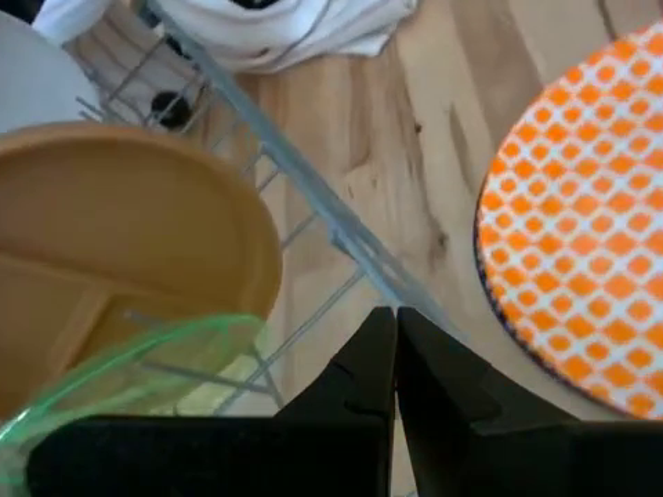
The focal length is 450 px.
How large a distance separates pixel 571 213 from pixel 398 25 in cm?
28.0

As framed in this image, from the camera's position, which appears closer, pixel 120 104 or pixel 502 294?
pixel 502 294

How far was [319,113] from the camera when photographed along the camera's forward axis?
438 millimetres

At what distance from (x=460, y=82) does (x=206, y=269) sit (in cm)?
25.2

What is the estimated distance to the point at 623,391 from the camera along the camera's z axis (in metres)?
0.188

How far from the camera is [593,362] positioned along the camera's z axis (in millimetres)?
198

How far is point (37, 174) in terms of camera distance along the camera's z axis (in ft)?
0.616

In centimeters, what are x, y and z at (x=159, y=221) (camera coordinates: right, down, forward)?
(-8.2, -1.3, 21.6)

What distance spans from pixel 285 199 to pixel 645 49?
0.931 feet

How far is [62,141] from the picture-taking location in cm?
17.5

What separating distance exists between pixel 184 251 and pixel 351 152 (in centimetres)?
20.5

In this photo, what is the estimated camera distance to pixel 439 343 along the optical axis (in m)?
0.083

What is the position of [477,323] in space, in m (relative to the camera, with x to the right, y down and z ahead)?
(0.089, 0.046, 0.270)

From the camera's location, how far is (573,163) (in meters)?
0.245

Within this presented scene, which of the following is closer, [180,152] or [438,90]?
[180,152]

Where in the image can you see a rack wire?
(311, 207)

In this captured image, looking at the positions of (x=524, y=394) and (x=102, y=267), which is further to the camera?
(x=102, y=267)

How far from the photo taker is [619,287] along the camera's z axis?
20.9cm
